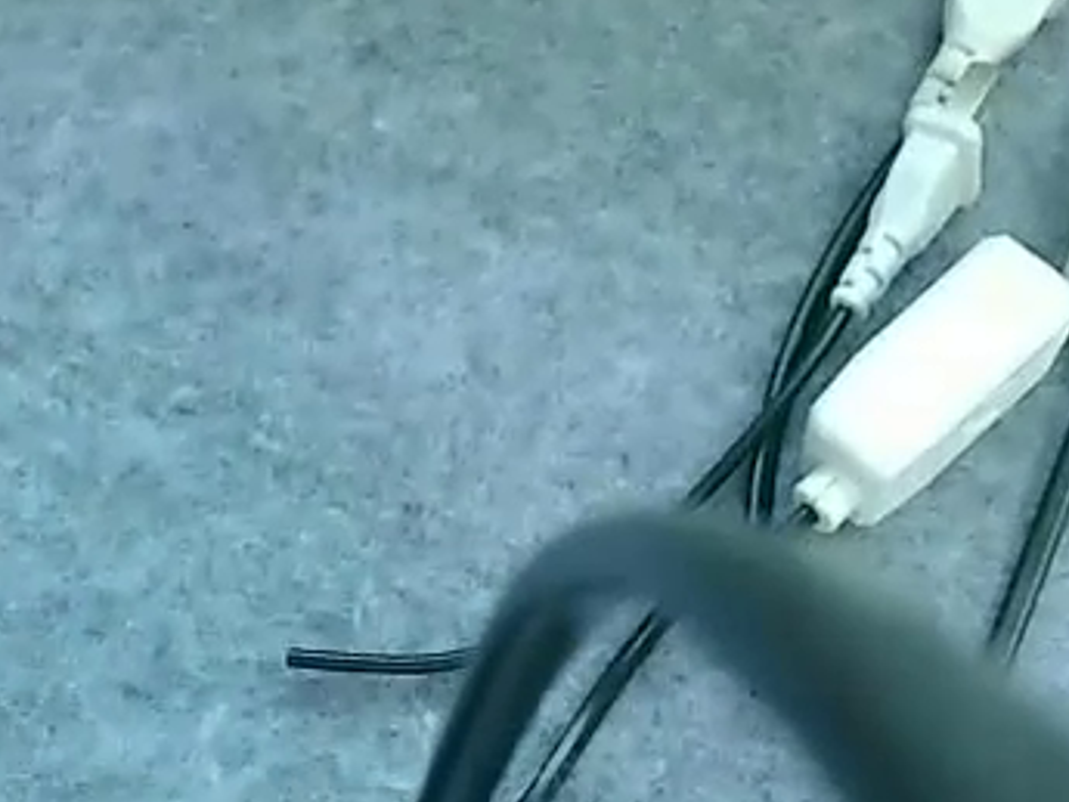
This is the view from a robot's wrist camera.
**Which way must the oblong white block at (940,376) move to be centred horizontally in the photo, right or left?**
left

**Quick check: is the oblong white block at (940,376) less than 4.2 centimeters wide?**
yes

